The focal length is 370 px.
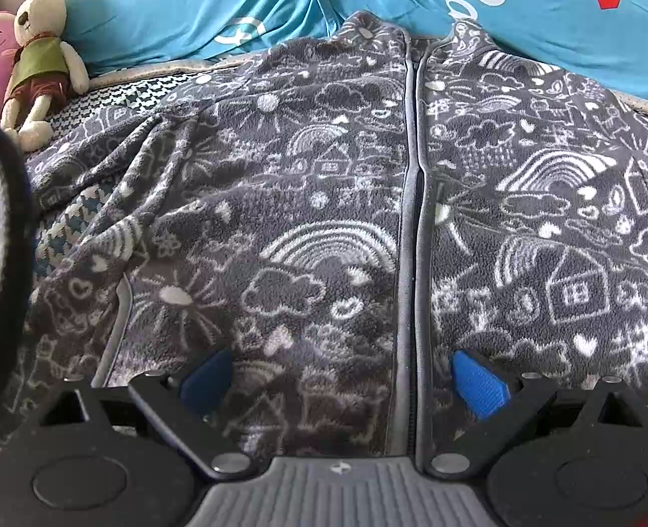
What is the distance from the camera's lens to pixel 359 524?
0.042 meters

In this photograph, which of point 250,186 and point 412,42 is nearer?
point 250,186

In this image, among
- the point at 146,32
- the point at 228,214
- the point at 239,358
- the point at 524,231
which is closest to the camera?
the point at 239,358

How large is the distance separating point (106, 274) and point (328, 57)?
262mm

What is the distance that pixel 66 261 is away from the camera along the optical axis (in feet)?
0.554

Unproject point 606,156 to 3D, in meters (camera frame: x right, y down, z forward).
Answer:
(0.173, -0.066, 0.175)

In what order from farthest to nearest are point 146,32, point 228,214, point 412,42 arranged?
point 146,32
point 412,42
point 228,214

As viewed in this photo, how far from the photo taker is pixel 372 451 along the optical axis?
4.35 inches

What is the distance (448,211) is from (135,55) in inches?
19.69

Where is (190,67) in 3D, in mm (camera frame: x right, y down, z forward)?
(-168, -243, 401)

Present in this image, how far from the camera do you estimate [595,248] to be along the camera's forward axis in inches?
5.96

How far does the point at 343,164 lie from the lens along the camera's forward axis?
0.224 m

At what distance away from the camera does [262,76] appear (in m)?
0.299

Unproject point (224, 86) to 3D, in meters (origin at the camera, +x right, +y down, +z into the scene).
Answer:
(-0.087, -0.152, 0.289)

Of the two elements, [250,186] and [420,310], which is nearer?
[420,310]

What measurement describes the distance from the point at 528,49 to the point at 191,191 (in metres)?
0.373

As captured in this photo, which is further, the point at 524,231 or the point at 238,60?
the point at 238,60

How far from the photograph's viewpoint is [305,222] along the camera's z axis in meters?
0.194

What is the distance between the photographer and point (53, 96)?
365mm

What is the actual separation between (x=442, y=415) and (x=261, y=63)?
31.4cm

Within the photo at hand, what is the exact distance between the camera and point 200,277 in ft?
0.588

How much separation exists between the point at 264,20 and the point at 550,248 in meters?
0.400

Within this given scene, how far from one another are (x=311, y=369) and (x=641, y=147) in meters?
0.299
